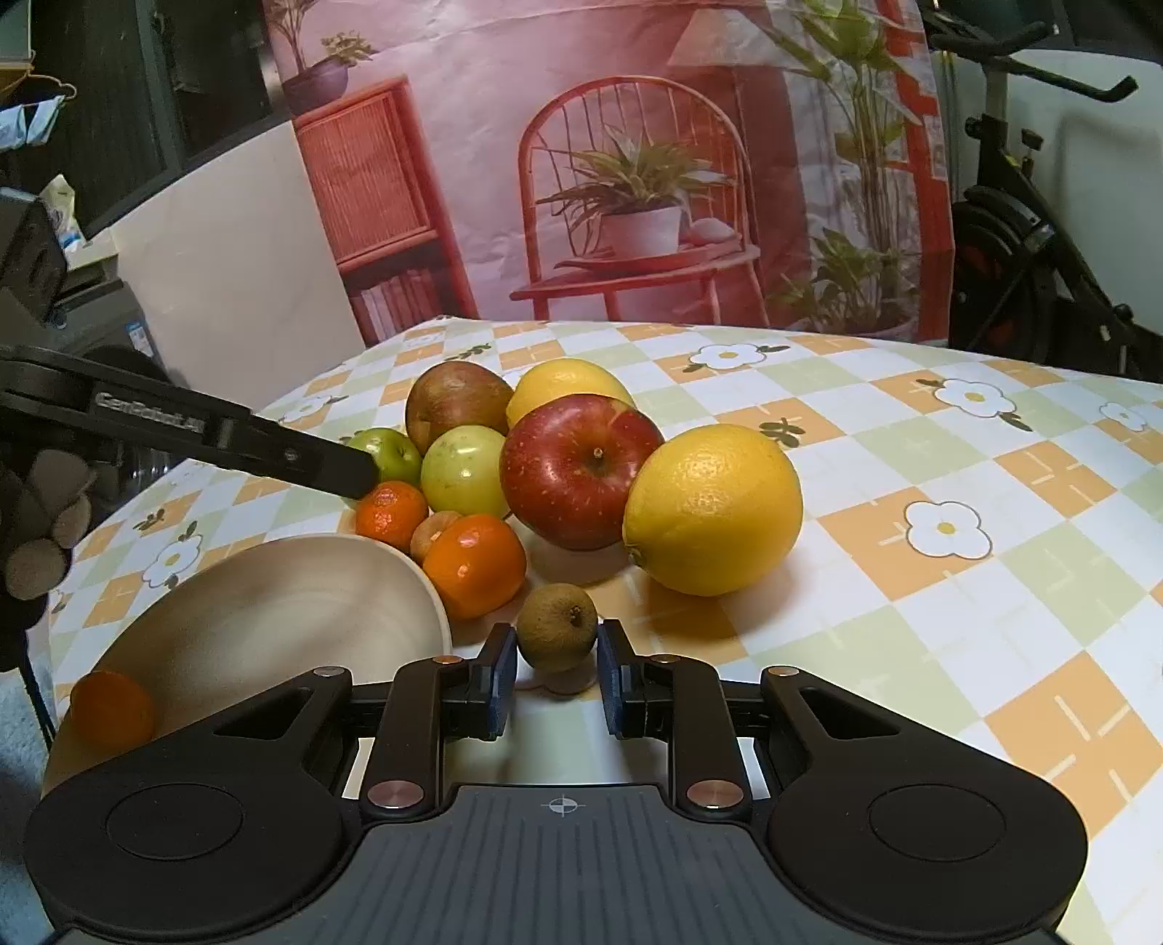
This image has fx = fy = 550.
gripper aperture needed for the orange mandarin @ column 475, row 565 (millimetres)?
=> approx. 34 mm
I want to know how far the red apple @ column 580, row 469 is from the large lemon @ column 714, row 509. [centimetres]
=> approx. 6 cm
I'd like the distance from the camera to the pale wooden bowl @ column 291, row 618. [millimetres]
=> approx. 215 mm
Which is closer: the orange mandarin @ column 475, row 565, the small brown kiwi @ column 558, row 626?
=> the small brown kiwi
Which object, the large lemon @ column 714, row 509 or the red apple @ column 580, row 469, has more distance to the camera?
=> the red apple
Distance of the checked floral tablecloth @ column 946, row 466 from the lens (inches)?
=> approx. 8 in
